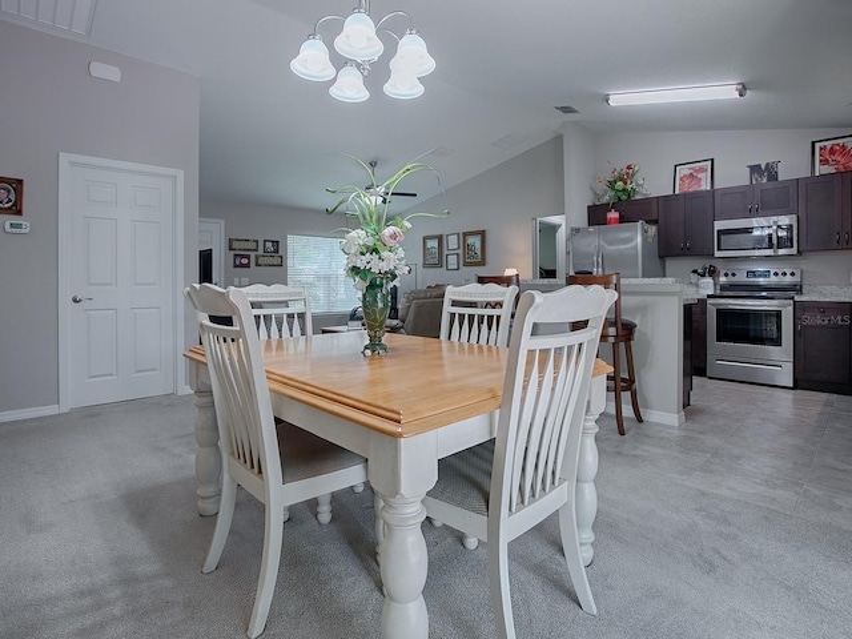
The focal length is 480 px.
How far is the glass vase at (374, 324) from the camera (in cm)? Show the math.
Endpoints: (376, 283), (371, 355)
Actual size ≈ 27.3 cm
Size in the image = √((376 − 371)² + (355 − 283)²) = 72 px
Depth = focal length × actual size / size in the image = 480 × 27.3 / 72 = 182.0 cm
